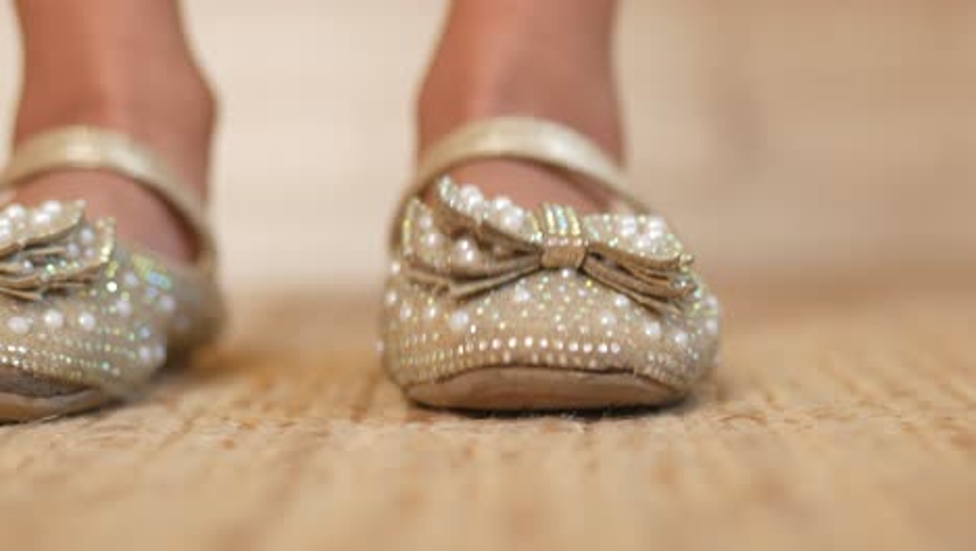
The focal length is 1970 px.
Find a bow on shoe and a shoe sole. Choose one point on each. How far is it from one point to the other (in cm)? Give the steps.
Bow on shoe: pixel (541, 243), depth ≈ 39.7 cm
Shoe sole: pixel (543, 391), depth ≈ 39.0 cm
Offset across the image ≈ 2.9 cm
Depth offset = 39.7 − 39.0 = 0.7 cm
Distance = √(offset across the image² + depth offset²) = √(2.9² + 0.7²) = 3.0 cm
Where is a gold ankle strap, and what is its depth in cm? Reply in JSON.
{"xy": [524, 149], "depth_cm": 43.7}
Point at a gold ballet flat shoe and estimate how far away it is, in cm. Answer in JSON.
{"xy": [541, 289], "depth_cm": 39.6}
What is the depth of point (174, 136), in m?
0.478
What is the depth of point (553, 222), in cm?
40.2
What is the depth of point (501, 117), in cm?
44.3
